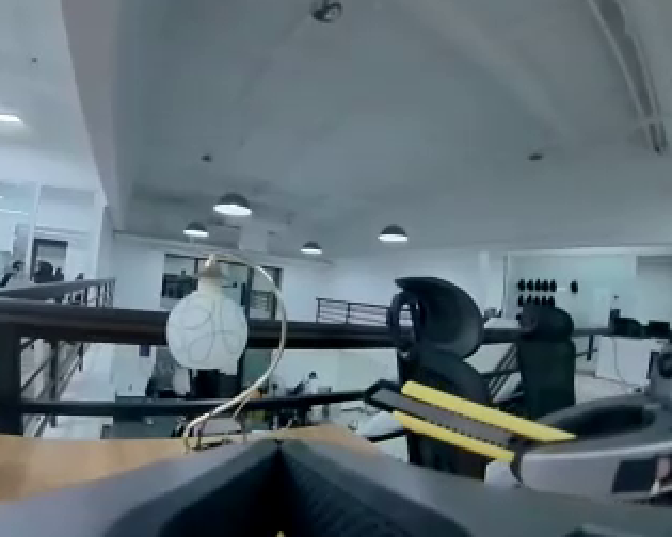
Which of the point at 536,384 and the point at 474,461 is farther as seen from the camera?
the point at 536,384

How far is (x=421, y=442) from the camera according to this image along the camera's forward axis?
2.588 feet

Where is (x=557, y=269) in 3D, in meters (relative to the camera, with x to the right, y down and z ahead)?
(4.320, -0.011, 5.798)

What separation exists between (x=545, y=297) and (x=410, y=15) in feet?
18.366

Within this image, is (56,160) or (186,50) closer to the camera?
(186,50)

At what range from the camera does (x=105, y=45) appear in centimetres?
111.6

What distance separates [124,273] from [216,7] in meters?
5.432

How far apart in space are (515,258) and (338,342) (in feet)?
21.101

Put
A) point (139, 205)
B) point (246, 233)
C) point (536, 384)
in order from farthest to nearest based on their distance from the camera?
point (246, 233) → point (139, 205) → point (536, 384)

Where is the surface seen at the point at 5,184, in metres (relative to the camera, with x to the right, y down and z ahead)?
(-4.442, -1.246, 2.953)

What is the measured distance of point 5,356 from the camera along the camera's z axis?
462mm

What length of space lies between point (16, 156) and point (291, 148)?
4019 mm

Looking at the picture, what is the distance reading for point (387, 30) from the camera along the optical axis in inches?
96.92

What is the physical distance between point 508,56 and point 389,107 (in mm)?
1380

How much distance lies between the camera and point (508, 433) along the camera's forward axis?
0.594ft

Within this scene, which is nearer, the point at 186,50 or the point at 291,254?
the point at 186,50

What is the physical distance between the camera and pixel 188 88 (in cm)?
304.1

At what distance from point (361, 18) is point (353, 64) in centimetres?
57.9

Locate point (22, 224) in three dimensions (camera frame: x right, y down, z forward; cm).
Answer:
(-419.3, -66.0, 311.0)

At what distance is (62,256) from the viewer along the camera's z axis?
367.5 cm

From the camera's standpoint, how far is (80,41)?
1033mm

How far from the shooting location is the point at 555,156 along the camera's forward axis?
412.5 centimetres

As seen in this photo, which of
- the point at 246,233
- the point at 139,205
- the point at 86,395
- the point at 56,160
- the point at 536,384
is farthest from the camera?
the point at 246,233
